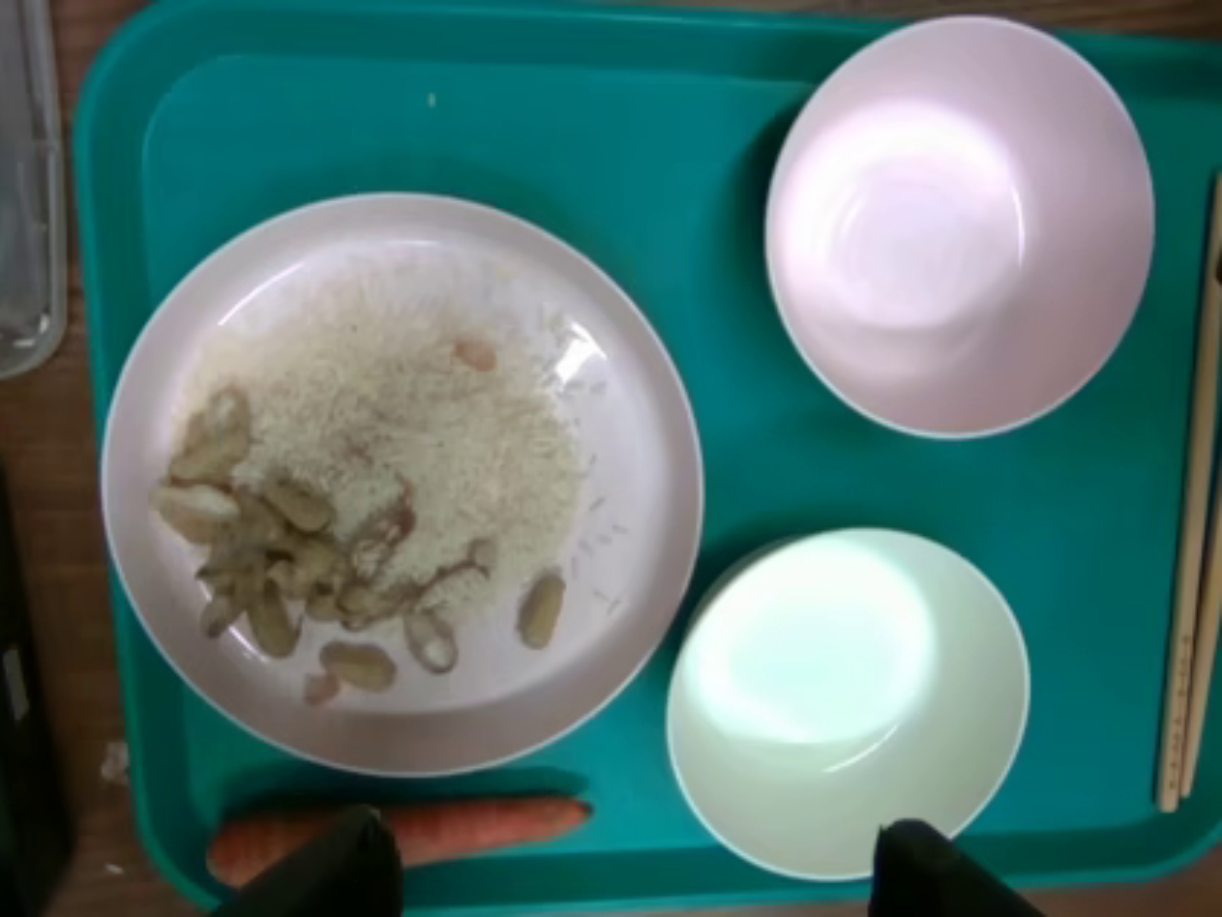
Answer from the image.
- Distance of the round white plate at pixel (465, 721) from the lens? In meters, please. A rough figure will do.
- ~0.32 meters
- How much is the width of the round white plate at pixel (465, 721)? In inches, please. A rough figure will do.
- ~7 inches
